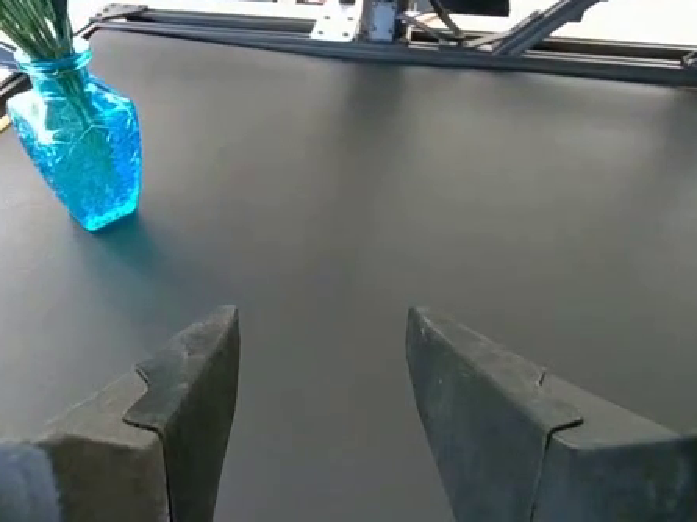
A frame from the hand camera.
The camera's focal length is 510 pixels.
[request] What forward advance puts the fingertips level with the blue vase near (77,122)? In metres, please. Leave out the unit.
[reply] 0.241
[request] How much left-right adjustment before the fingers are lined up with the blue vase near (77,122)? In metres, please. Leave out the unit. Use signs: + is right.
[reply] -0.146
